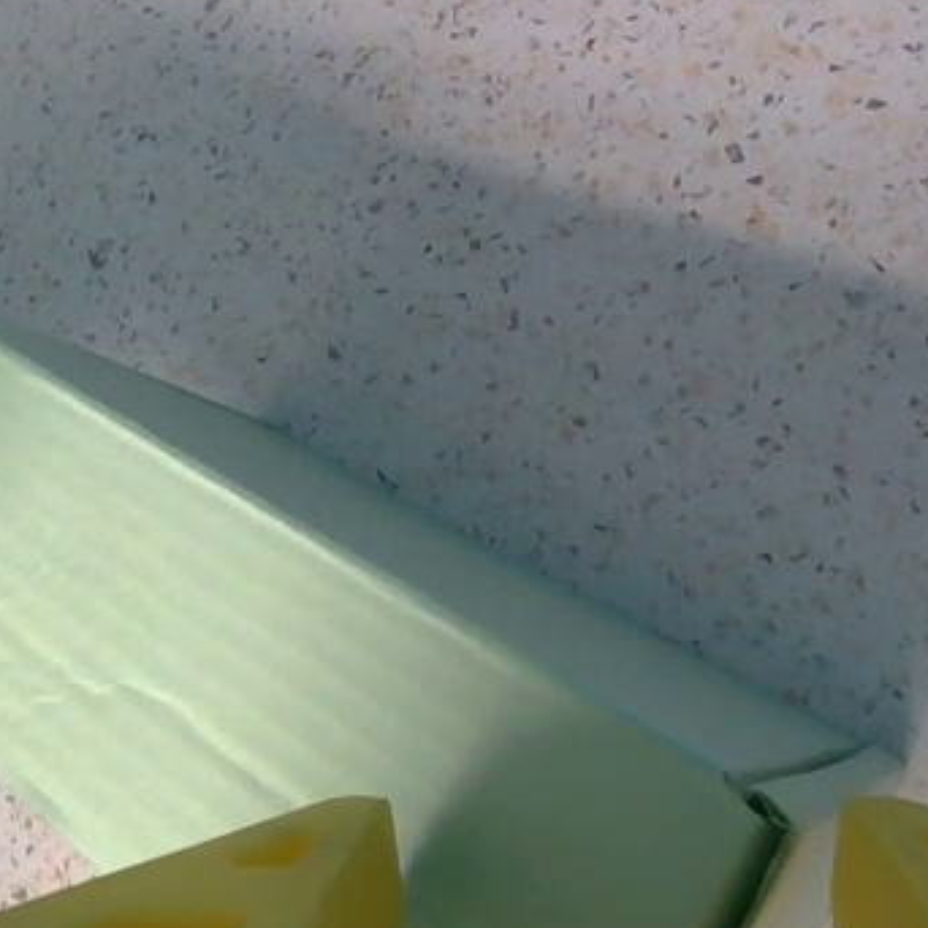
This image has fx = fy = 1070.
- the paper box at (188,633) lateral offset from jaws: Left by 4.5 centimeters
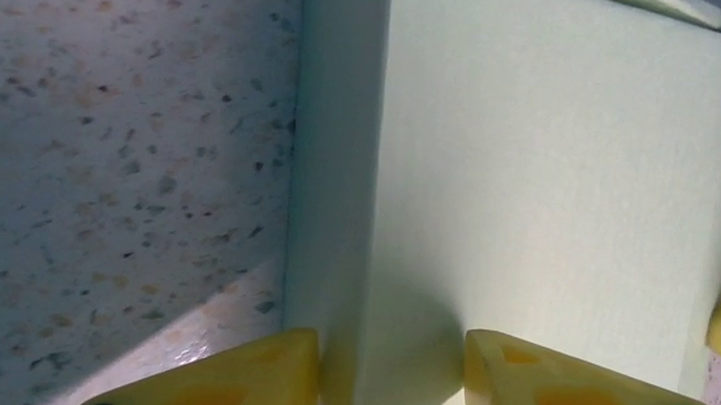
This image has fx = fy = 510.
- the paper box at (538,133) lateral offset from jaws: Right by 2.7 centimeters
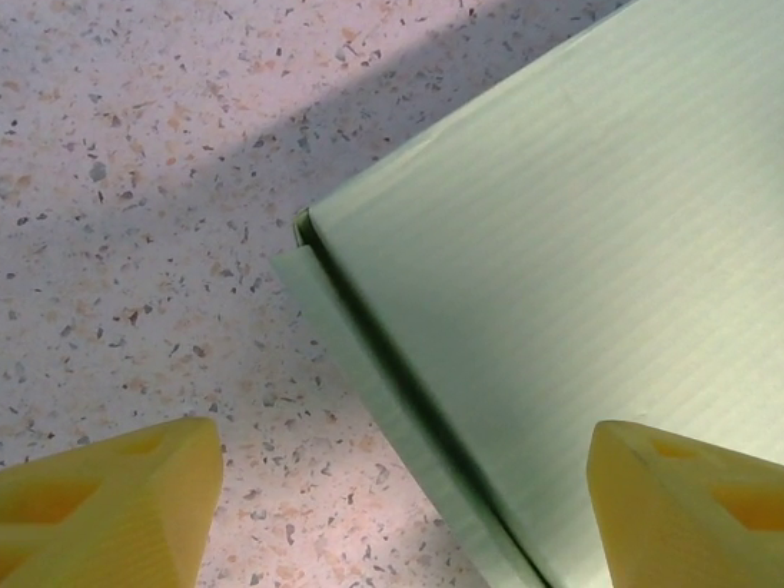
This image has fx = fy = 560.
- the box at (614,241) lateral offset from jaws: Right by 4.3 centimeters
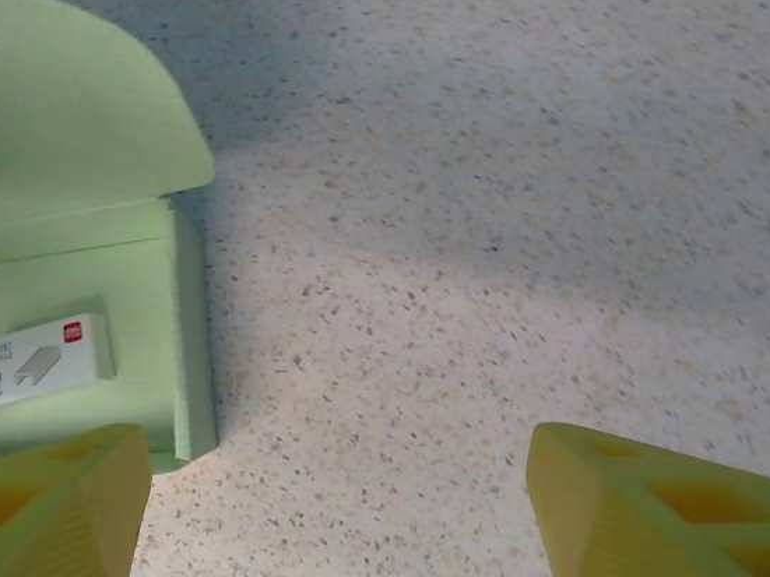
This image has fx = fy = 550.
- the small white staple box at (57,354) lateral offset from jaws: Left by 12.2 centimeters
